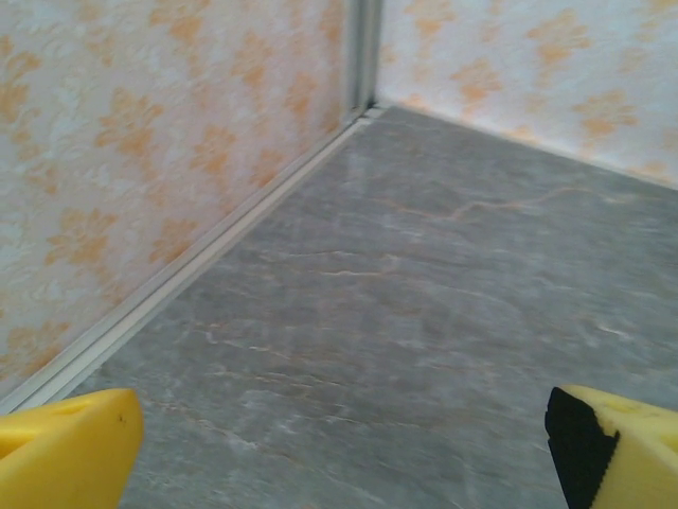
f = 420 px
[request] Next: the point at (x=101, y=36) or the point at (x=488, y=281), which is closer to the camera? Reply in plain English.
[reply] The point at (x=101, y=36), it seems.
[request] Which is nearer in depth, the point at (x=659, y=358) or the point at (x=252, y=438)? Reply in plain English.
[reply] The point at (x=252, y=438) is in front.
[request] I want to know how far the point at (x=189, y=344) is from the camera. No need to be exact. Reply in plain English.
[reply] I'd say 290 mm.
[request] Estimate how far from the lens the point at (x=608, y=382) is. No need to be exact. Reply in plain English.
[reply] Maybe 271 mm.
